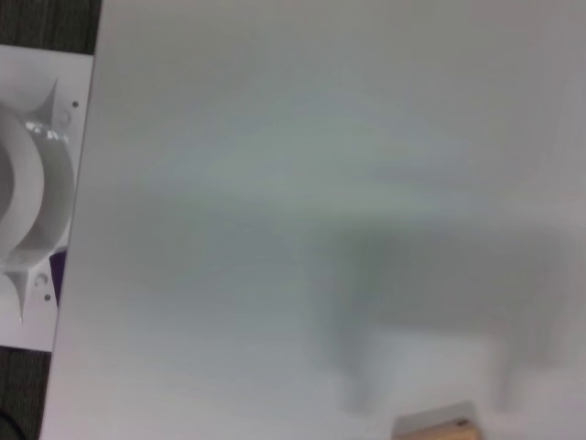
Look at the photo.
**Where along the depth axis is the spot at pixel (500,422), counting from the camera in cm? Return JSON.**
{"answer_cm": 21.9}

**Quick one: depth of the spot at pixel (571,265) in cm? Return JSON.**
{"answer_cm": 22.3}

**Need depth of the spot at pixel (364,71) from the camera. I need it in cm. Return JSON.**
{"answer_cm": 22.9}

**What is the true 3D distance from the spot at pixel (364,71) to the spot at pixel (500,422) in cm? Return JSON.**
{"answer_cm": 15.0}

